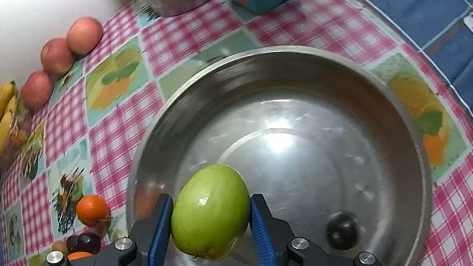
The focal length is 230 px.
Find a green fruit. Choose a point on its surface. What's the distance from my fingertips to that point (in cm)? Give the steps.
Where the fingertips would meet: at (210, 205), depth ≈ 12.9 cm
Green fruit: at (210, 216), depth ≈ 9.9 cm
Forward = object depth - fingertip depth = 9.9 - 12.9 = -3.0 cm
Right of the fingertips ≈ 0.0 cm
Down from the fingertips ≈ -0.3 cm
Distance = sqrt(forward^2 + right^2 + down^2) = sqrt((-3.0)^2 + 0.0^2 + (-0.3)^2) = 3.0 cm
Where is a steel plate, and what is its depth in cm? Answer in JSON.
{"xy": [315, 136], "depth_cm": 17.4}
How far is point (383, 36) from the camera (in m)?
0.169
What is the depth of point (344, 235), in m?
0.122
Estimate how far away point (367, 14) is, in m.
0.183
